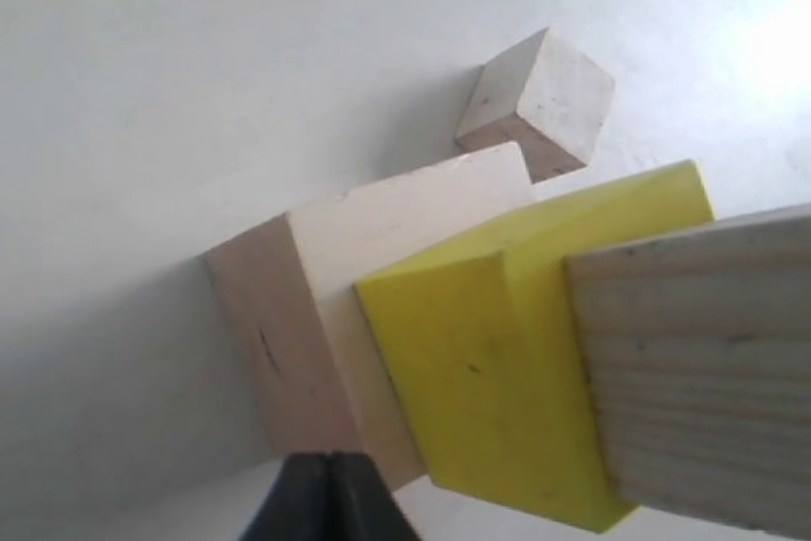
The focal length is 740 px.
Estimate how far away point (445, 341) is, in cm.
16.2
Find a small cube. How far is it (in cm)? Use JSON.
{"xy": [542, 96], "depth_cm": 27.6}
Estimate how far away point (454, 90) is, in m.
0.31
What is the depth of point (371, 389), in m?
0.19
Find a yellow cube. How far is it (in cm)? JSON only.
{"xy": [472, 319], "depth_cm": 15.0}
